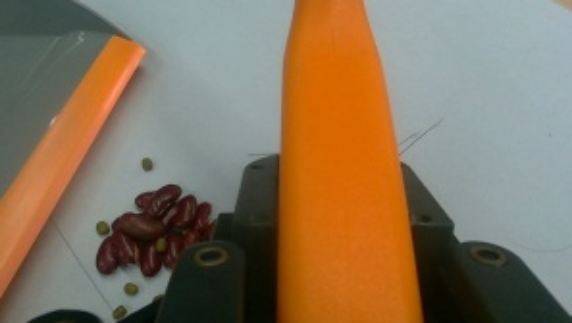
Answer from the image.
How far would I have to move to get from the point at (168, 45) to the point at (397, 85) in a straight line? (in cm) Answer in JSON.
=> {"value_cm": 12.3}
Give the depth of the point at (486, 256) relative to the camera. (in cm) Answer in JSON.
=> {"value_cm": 7.3}
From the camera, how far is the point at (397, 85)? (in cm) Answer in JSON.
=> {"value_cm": 21.6}
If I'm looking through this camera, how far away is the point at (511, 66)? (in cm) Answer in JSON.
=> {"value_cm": 22.8}
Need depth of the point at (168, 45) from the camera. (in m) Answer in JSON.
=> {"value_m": 0.224}
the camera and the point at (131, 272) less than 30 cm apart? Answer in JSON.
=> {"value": true}
